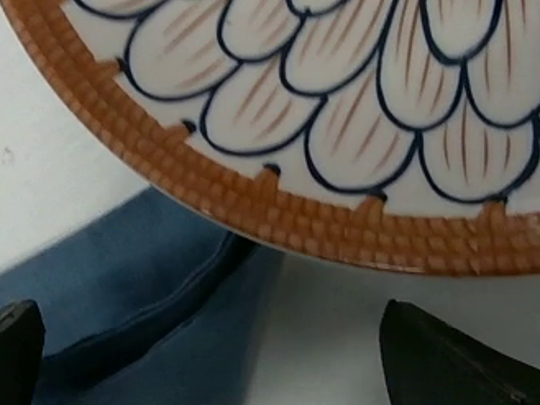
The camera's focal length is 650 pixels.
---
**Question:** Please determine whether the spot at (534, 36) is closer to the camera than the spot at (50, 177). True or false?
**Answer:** True

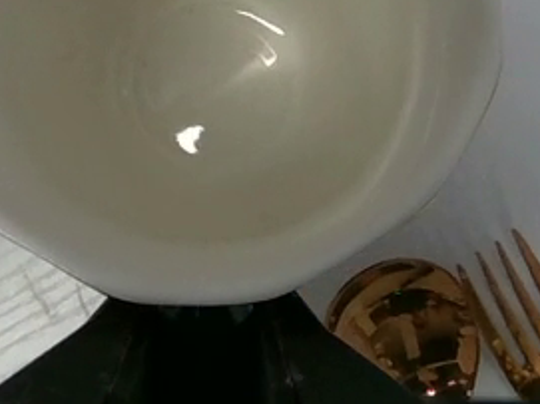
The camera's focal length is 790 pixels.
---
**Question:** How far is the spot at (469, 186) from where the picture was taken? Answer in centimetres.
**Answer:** 21.3

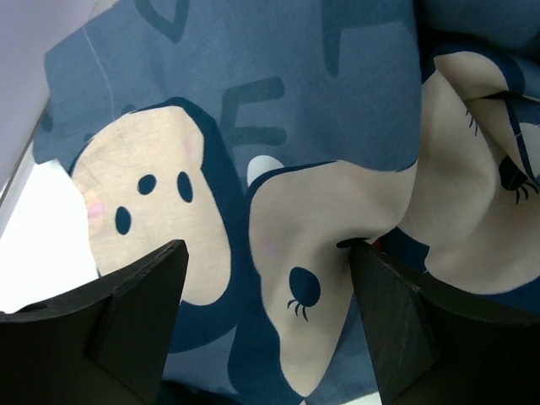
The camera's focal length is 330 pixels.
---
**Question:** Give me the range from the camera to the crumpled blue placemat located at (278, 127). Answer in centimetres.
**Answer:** 14.2

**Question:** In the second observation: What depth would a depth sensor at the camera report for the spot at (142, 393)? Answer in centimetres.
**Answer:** 9.7

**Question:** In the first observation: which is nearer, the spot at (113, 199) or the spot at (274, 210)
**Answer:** spot at (274, 210)

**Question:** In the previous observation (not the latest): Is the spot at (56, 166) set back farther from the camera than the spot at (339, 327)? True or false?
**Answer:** False

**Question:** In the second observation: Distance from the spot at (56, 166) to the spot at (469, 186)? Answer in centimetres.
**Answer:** 13.0

